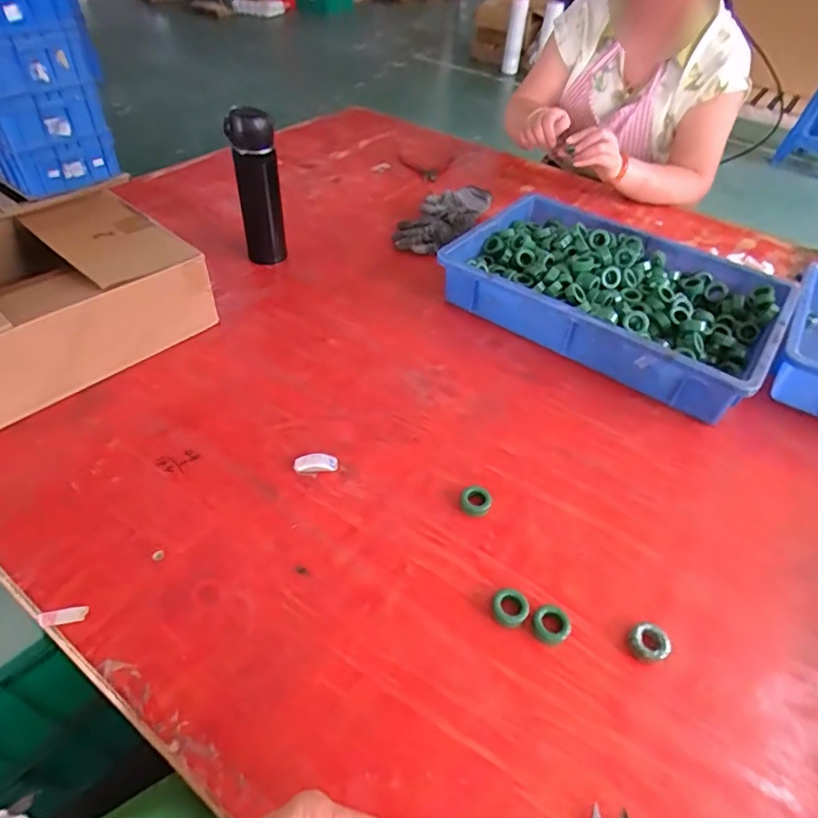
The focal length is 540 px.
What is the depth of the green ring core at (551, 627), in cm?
46.4
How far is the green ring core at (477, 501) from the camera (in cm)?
55.0
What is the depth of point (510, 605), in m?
0.462
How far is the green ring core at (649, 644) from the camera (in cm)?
45.8
